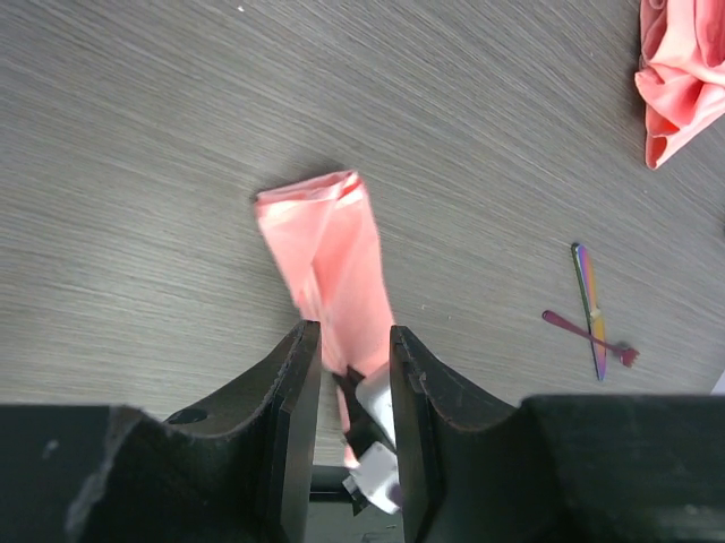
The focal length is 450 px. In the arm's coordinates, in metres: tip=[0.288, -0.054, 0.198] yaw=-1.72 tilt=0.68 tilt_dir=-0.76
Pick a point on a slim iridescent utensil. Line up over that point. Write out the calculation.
Slim iridescent utensil: pixel (582, 260)
Where the gripper would land: (242, 218)
Error right in the image ≈ 0.347 m
Error up in the image ≈ -0.075 m
Image right, in the arm's axes = (cos(yaw), sin(yaw)) = (cos(-1.72), sin(-1.72)) = (-0.149, -0.989)
Image up, in the arm's axes = (-sin(yaw), cos(yaw)) = (0.989, -0.149)
Move = error right · image right + error up · image up = 0.347 · (-0.149, -0.989) + (-0.075) · (0.989, -0.149) = (-0.126, -0.332) m
Target = tip + move = (0.288, -0.054) + (-0.126, -0.332) = (0.162, -0.386) m
Length of the move = √((-0.126)² + (-0.332)²) = 0.355 m
Lined up before the move (within 0.02 m)? 0.355 ≥ 0.02, so no
